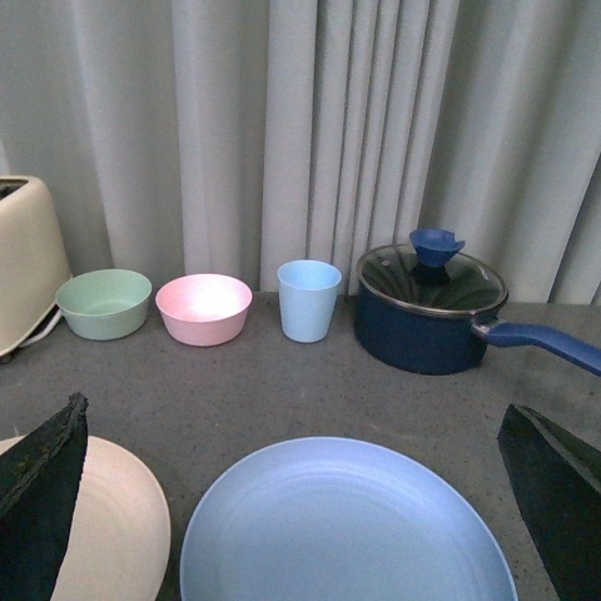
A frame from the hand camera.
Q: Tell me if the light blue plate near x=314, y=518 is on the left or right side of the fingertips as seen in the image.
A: right
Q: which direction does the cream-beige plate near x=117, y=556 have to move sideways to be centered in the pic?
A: right
